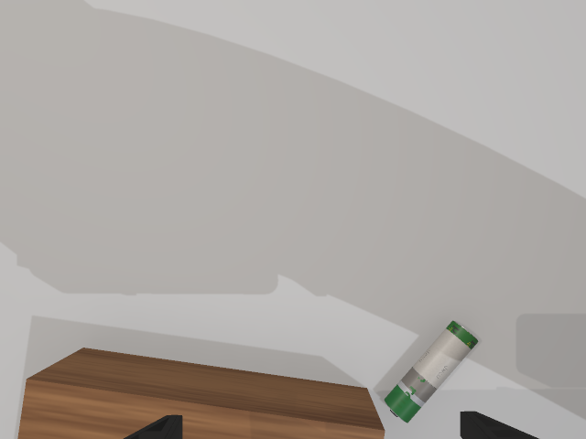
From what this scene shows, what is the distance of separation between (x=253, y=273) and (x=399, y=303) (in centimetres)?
7.2

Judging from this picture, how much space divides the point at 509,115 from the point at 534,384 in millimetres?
130

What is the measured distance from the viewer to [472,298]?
218 millimetres

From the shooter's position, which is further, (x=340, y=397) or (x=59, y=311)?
(x=59, y=311)

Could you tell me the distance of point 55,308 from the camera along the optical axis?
221 millimetres

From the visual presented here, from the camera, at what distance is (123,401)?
0.174 metres

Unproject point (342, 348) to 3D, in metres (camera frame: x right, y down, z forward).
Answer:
(0.024, 0.063, 0.219)

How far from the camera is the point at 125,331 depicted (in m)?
0.220

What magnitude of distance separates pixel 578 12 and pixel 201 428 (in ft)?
0.838

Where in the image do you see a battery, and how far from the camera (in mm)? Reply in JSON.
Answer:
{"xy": [430, 371], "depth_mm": 204}

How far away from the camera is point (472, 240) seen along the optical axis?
0.219 m

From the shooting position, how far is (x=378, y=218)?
0.720ft

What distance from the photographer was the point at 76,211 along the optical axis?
222 millimetres

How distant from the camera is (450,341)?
0.673 feet

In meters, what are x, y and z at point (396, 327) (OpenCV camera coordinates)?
(0.050, 0.052, 0.218)

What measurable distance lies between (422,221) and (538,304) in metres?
0.068
